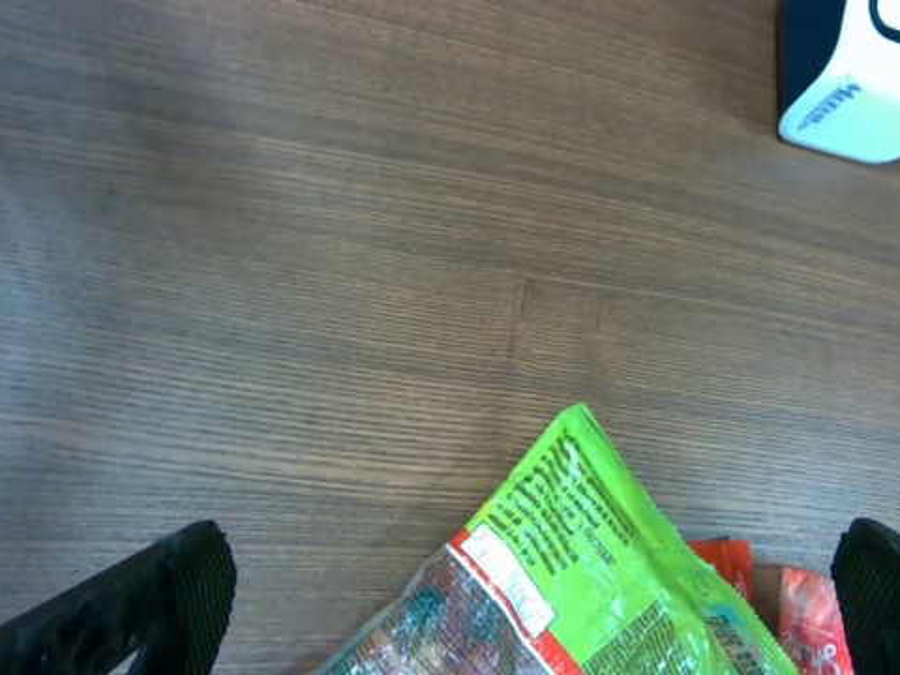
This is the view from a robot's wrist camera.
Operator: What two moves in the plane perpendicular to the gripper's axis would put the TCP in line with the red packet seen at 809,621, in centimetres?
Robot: 11.6 centimetres right, 15.0 centimetres down.
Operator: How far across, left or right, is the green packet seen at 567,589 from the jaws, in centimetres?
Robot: 1.1 centimetres right.
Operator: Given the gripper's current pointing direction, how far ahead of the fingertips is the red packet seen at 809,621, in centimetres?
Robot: Roughly 10.9 centimetres.
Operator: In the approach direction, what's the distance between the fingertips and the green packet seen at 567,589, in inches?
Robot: Roughly 3.6 inches.
